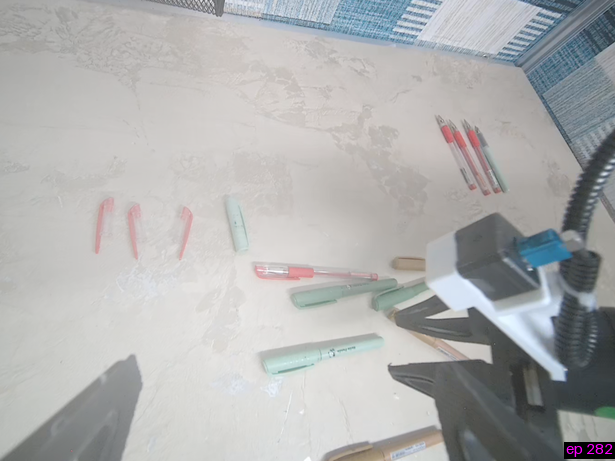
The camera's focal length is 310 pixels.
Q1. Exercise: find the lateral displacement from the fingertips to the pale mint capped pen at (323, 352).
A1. 40 mm right

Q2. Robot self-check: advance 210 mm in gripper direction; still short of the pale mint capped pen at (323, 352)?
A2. No

